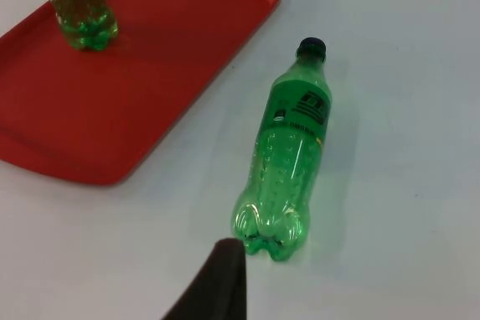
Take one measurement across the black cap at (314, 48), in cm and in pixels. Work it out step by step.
Actual size ≈ 2.7 cm
Edges: (299, 45), (325, 50)
Size in the image = √((325 − 299)² + (50 − 45)²) = 26 px
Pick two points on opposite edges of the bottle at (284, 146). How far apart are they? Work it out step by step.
Actual size ≈ 5.7 cm
Edges: (257, 139), (320, 156)
Size in the image = √((320 − 257)² + (156 − 139)²) = 65 px
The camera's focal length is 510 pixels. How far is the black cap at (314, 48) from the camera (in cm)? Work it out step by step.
Distance = focal length × actual size / size in the image = 510 × 2.7 / 26 = 53.0 cm
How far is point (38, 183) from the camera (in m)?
0.484
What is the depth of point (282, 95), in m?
0.464
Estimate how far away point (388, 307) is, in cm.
39.4
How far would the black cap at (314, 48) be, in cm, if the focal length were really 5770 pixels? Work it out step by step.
Distance = focal length × actual size / size in the image = 5770 × 2.7 / 26 = 599.2 cm
